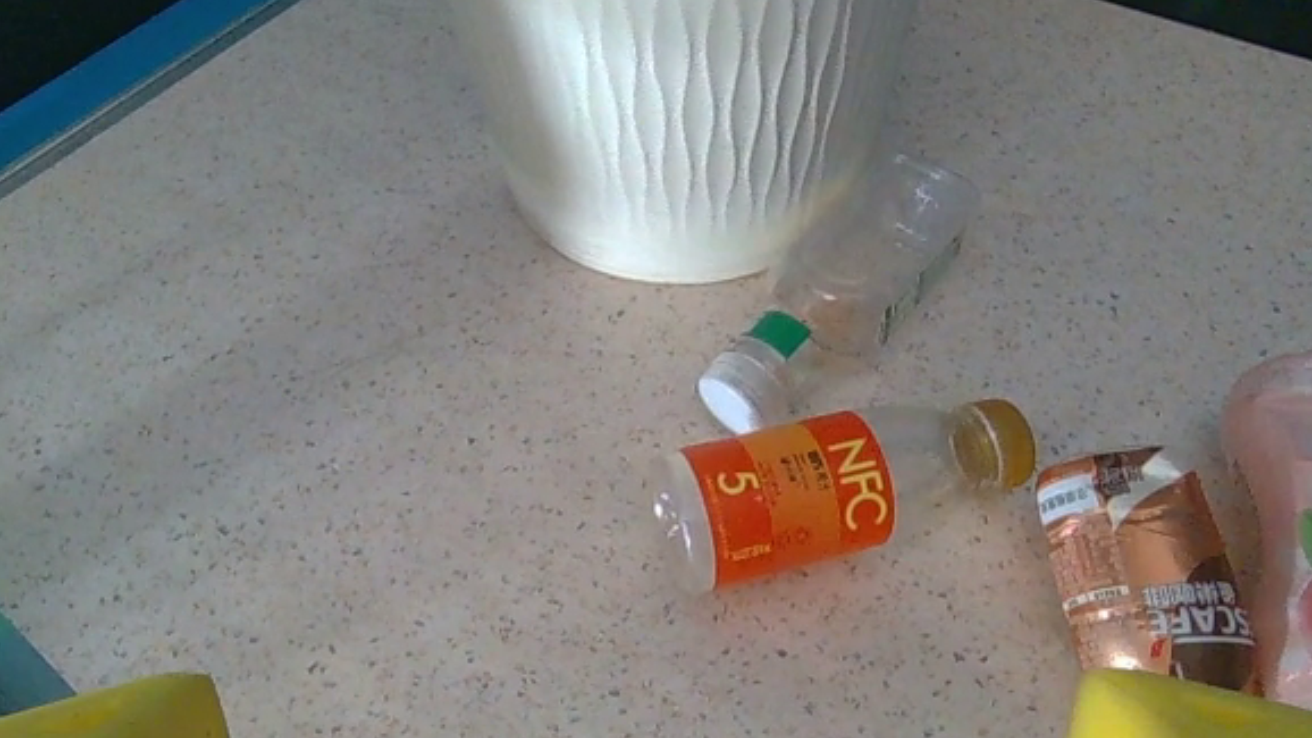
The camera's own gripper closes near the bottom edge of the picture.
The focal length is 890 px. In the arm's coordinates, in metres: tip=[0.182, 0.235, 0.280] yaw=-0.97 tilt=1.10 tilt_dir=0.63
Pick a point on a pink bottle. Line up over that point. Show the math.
Pink bottle: at (1308, 516)
Spot straight below the gripper: below the picture
Offset right in the picture ≈ 0.232 m
Offset up in the picture ≈ 0.126 m
Picture right, in the arm's axes = (cos(yaw), sin(yaw)) = (cos(-0.97), sin(-0.97)) = (0.565, -0.825)
Picture up, in the arm's axes = (-sin(yaw), cos(yaw)) = (0.825, 0.565)
Move = offset right × picture right + offset up × picture up = 0.232 × (0.565, -0.825) + 0.126 × (0.825, 0.565) = (0.235, -0.120) m
Target = tip + move = (0.182, 0.235) + (0.235, -0.120) = (0.417, 0.115) m
Distance to move = √(0.235² + (-0.120)²) = 0.264 m
Lined up already (within 0.02 m)? 0.264 ≥ 0.02, so no
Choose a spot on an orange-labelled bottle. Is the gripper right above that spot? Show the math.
Orange-labelled bottle: at (809, 493)
Spot straight below the gripper: below the picture
Offset right in the picture ≈ 0.052 m
Offset up in the picture ≈ 0.143 m
Picture right, in the arm's axes = (cos(yaw), sin(yaw)) = (cos(-0.97), sin(-0.97)) = (0.565, -0.825)
Picture up, in the arm's axes = (-sin(yaw), cos(yaw)) = (0.825, 0.565)
Move = offset right × picture right + offset up × picture up = 0.052 × (0.565, -0.825) + 0.143 × (0.825, 0.565) = (0.147, 0.038) m
Target = tip + move = (0.182, 0.235) + (0.147, 0.038) = (0.329, 0.273) m
Distance to move = √(0.147² + 0.038²) = 0.152 m
Lined up (within 0.02 m)? 0.152 ≥ 0.02, so no
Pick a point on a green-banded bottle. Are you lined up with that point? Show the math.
Green-banded bottle: at (843, 289)
Spot straight below the gripper: below the picture
Offset right in the picture ≈ 0.080 m
Offset up in the picture ≈ 0.247 m
Picture right, in the arm's axes = (cos(yaw), sin(yaw)) = (cos(-0.97), sin(-0.97)) = (0.565, -0.825)
Picture up, in the arm's axes = (-sin(yaw), cos(yaw)) = (0.825, 0.565)
Move = offset right × picture right + offset up × picture up = 0.080 × (0.565, -0.825) + 0.247 × (0.825, 0.565) = (0.249, 0.074) m
Target = tip + move = (0.182, 0.235) + (0.249, 0.074) = (0.431, 0.309) m
Distance to move = √(0.249² + 0.074²) = 0.260 m
Lined up (within 0.02 m)? 0.260 ≥ 0.02, so no
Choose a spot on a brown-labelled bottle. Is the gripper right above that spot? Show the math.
Brown-labelled bottle: at (1145, 573)
Spot straight below the gripper: below the picture
Offset right in the picture ≈ 0.168 m
Offset up in the picture ≈ 0.107 m
Picture right, in the arm's axes = (cos(yaw), sin(yaw)) = (cos(-0.97), sin(-0.97)) = (0.565, -0.825)
Picture up, in the arm's axes = (-sin(yaw), cos(yaw)) = (0.825, 0.565)
Move = offset right × picture right + offset up × picture up = 0.168 × (0.565, -0.825) + 0.107 × (0.825, 0.565) = (0.183, -0.078) m
Target = tip + move = (0.182, 0.235) + (0.183, -0.078) = (0.365, 0.157) m
Distance to move = √(0.183² + (-0.078)²) = 0.199 m
Lined up (within 0.02 m)? 0.199 ≥ 0.02, so no
